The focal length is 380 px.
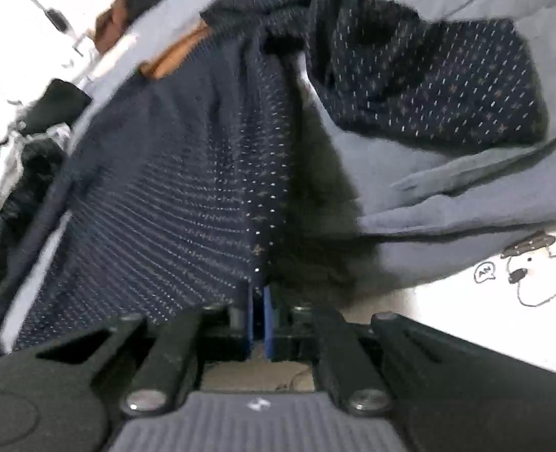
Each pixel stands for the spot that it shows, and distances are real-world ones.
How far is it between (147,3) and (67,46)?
124.7cm

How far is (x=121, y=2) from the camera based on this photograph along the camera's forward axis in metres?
1.075

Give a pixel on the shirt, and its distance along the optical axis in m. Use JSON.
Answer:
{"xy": [186, 183], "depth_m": 0.343}

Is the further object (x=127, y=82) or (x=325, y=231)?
(x=127, y=82)

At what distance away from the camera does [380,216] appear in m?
0.233

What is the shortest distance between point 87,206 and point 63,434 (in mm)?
479

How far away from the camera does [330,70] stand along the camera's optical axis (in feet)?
0.909

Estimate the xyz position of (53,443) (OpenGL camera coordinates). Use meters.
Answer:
(-0.032, -0.033, -0.042)

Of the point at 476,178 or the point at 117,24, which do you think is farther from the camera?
the point at 117,24

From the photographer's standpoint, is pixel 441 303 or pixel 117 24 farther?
pixel 117 24

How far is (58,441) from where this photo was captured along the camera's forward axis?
4.2cm

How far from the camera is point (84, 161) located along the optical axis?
0.552 m

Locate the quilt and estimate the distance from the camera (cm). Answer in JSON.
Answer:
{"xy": [543, 173], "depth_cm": 18.6}

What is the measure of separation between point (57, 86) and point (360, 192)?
0.874 meters

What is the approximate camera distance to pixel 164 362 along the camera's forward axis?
0.069 metres

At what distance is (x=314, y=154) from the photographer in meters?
0.290

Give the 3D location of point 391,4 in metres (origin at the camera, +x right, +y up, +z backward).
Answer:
(0.105, 0.197, -0.289)

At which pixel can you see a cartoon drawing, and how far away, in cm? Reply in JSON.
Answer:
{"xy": [538, 270], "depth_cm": 18.2}

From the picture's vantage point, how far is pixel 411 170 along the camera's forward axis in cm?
23.6

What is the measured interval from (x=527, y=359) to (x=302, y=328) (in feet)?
0.507
